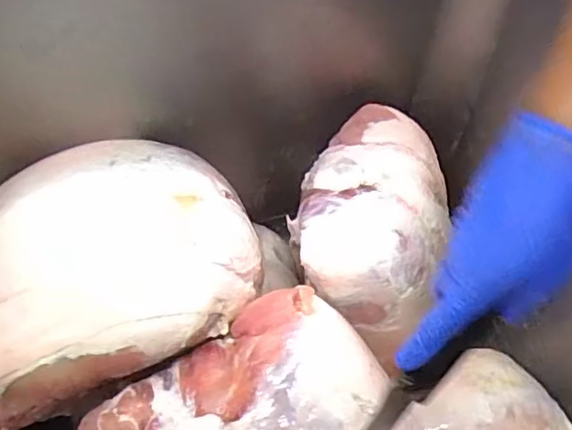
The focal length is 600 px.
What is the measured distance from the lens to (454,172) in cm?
83.4

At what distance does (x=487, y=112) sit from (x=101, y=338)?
0.525 meters

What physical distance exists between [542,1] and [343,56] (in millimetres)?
214

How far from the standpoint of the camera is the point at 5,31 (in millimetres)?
535

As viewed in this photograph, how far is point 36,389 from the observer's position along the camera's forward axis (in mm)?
488

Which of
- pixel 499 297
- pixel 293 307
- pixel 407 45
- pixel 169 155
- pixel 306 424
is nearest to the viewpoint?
pixel 499 297

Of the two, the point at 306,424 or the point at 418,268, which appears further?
the point at 418,268

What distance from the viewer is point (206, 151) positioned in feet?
2.479

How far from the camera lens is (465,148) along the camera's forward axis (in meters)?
0.800

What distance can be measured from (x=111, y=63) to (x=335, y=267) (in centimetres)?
30.8

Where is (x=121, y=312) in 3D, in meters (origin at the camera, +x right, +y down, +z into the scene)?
(-0.136, 0.081, 0.488)

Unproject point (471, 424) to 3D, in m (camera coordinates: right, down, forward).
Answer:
(0.193, 0.218, 0.621)

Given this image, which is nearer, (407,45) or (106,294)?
(106,294)

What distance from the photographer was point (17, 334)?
488 millimetres

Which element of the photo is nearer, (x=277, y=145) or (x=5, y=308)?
(x=5, y=308)

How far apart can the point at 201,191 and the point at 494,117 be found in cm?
37.8

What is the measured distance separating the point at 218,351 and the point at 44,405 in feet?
0.510

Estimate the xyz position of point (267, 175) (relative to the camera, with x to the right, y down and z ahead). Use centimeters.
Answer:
(-2.5, -5.5, 82.2)

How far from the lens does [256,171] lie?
31.94 inches

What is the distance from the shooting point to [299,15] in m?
0.631

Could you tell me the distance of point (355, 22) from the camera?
26.26 inches

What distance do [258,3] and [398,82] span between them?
0.246 meters

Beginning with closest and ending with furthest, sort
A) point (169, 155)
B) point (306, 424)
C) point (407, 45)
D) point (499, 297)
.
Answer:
point (499, 297) → point (306, 424) → point (169, 155) → point (407, 45)
